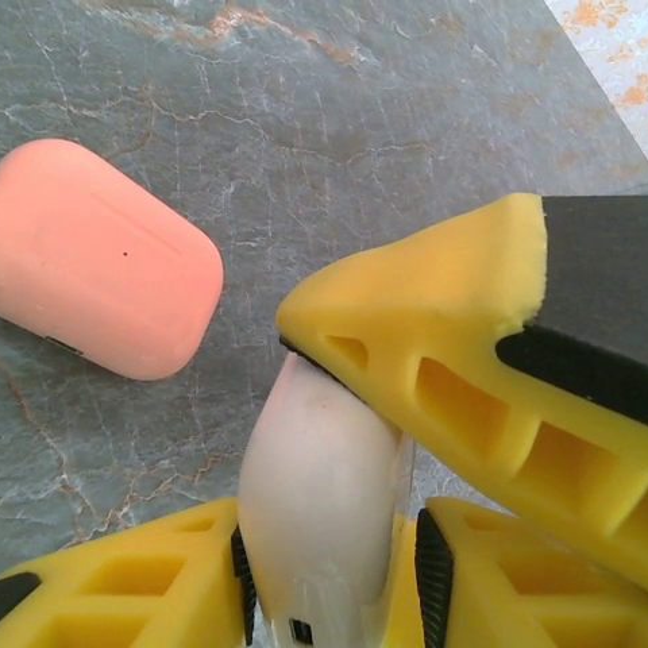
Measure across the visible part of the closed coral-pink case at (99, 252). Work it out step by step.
True span ≈ 4.3 cm
Edge pixels: (44, 336), (142, 189)
Apparent span = sqrt((142 - 44)^2 + (336 - 189)^2) = 177 px
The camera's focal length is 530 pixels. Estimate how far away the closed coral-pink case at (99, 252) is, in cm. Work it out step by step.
Distance from the camera = focal length * true span / apparent span = 530 * 4.3 / 177 = 12.9 cm
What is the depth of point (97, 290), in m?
0.12
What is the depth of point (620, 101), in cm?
59.8
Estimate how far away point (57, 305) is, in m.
0.11
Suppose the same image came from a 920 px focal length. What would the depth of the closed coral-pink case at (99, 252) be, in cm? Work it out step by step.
Distance from the camera = focal length * true span / apparent span = 920 * 4.3 / 177 = 22.4 cm
